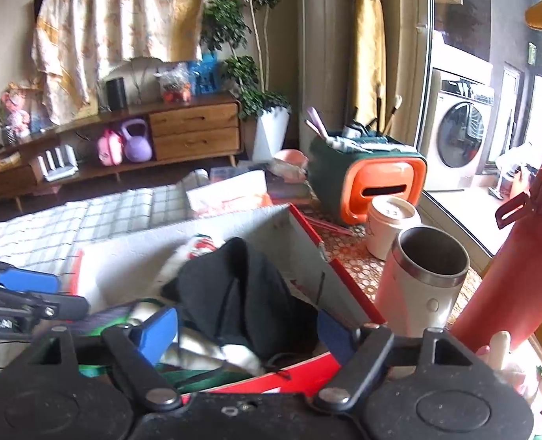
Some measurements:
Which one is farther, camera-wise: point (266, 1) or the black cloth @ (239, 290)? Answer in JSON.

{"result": "point (266, 1)"}

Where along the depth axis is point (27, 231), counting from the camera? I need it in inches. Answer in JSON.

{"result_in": 19.2}

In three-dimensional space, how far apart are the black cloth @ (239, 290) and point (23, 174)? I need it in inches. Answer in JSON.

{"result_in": 73.9}

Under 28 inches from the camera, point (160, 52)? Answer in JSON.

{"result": false}

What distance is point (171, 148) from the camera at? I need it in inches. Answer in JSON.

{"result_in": 60.9}

